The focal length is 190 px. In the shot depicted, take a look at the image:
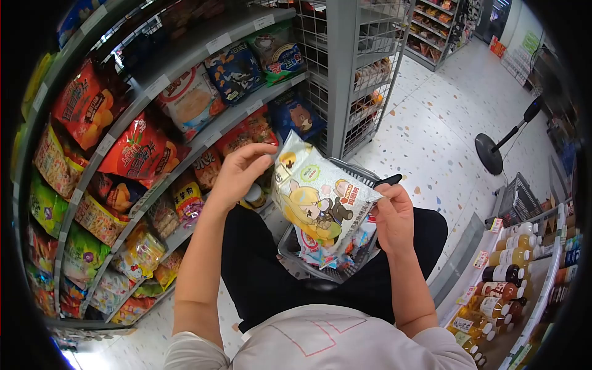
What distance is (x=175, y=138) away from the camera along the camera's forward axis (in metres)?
0.442

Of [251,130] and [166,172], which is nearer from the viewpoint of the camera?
[166,172]

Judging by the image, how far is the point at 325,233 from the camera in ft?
1.061

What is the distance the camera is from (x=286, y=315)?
13.64 inches

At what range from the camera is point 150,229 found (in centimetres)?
54.5

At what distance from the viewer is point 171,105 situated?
356 millimetres

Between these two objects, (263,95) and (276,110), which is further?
(276,110)

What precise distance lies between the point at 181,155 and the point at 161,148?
103 millimetres

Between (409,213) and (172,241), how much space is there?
2.486 ft

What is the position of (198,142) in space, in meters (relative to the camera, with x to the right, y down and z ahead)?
(-0.275, -0.115, 0.459)

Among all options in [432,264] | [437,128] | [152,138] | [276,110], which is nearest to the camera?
[152,138]

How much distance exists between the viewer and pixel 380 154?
106.5cm

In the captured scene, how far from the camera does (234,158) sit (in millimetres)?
298

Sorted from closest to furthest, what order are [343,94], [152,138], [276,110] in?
[152,138]
[343,94]
[276,110]

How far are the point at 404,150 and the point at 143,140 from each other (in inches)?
49.98

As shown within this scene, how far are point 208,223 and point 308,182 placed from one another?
0.579ft

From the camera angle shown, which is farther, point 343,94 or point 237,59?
point 343,94

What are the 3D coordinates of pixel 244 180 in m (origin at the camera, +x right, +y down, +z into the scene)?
(-0.087, -0.007, 0.292)

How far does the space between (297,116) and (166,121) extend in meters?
0.431

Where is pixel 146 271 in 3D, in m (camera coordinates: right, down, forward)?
(-0.597, 0.337, 0.502)

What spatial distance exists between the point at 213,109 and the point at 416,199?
108.2 centimetres

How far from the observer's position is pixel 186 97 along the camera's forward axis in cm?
37.4

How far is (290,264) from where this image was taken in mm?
867
